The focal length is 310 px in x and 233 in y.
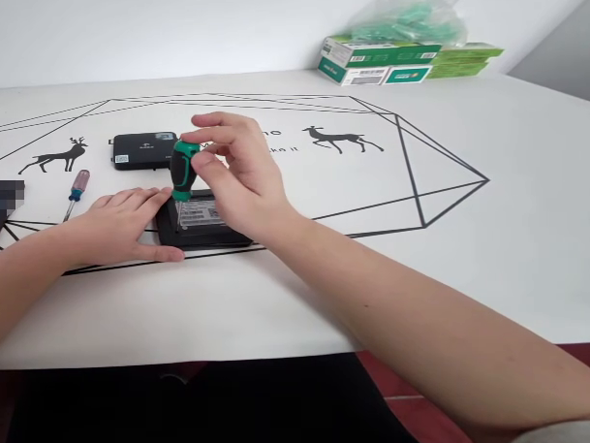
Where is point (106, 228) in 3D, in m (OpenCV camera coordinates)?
(-0.178, 0.015, 0.275)

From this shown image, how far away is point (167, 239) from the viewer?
323mm

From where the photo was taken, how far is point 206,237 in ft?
1.145

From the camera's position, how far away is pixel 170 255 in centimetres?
31.5

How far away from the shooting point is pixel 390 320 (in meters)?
0.296

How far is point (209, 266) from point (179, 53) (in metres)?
1.017

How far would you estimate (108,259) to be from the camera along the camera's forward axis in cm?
27.6

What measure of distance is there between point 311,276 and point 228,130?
169mm

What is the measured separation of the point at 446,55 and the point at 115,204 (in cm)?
85.6

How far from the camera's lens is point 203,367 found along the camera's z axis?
2.263ft

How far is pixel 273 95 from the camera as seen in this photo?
66.3 cm

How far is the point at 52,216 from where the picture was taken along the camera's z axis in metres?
0.309

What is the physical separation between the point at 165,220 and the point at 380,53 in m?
0.699

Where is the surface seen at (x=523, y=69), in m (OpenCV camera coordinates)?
(0.557, -0.548, 1.117)

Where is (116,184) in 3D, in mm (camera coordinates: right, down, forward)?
(-233, -63, 379)

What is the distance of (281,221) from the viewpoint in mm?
265

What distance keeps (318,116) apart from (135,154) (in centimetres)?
39.3
